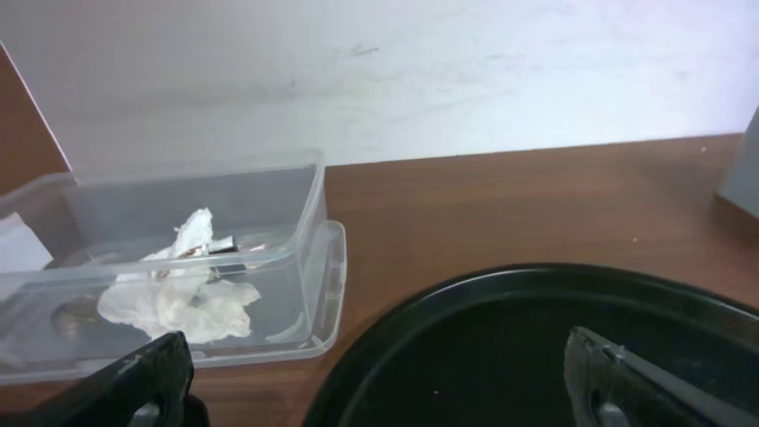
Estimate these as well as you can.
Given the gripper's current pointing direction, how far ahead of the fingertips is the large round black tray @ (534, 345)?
14.6 centimeters.
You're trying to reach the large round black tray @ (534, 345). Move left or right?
Right.
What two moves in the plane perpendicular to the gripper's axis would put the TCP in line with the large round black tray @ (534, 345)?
Right: 11.6 centimeters, down: 14.4 centimeters.
